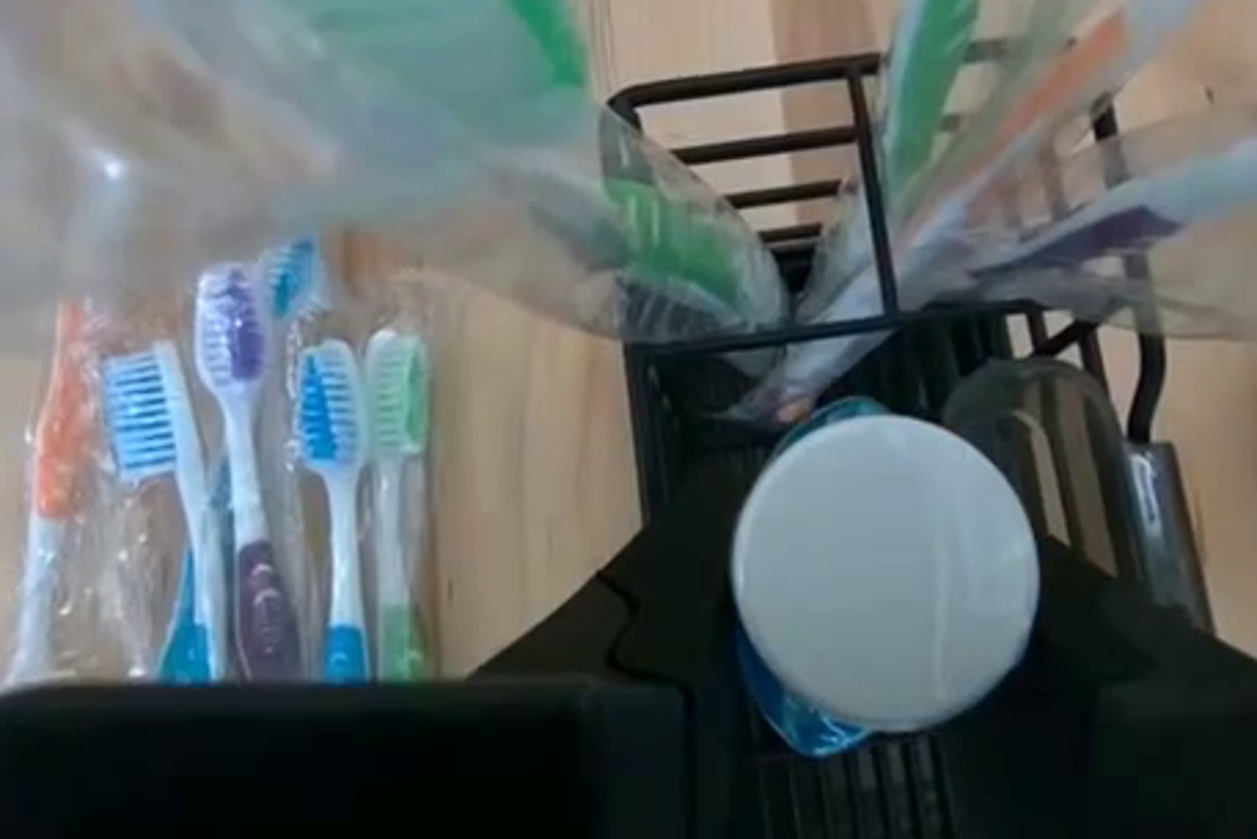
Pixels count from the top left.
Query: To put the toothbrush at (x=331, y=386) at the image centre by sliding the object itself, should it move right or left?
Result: right
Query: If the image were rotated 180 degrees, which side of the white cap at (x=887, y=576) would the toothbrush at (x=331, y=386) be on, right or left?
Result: right
